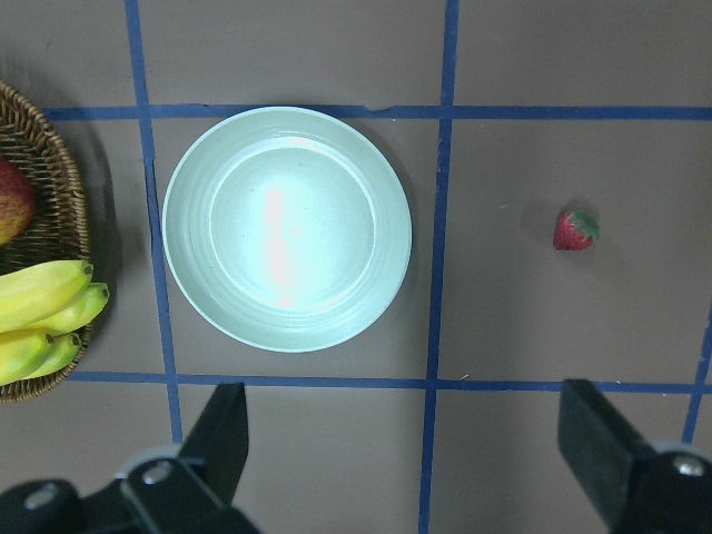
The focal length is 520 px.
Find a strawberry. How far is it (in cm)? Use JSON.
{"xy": [576, 228], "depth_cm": 39.7}
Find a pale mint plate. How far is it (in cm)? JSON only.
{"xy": [287, 216], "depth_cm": 42.4}
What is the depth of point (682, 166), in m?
0.409
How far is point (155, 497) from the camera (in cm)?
9.1
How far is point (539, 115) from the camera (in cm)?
40.1
